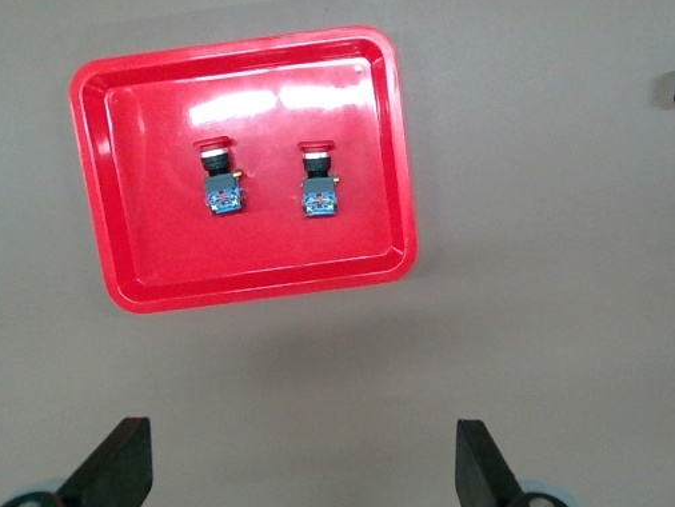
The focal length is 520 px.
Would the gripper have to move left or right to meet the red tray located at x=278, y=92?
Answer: left
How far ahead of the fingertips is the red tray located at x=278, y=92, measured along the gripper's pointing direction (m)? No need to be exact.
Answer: Around 0.40 metres to go.
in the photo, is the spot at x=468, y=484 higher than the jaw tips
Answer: No.
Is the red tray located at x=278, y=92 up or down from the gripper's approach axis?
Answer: The gripper should go up.
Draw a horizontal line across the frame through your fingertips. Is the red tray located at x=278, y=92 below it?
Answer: No.
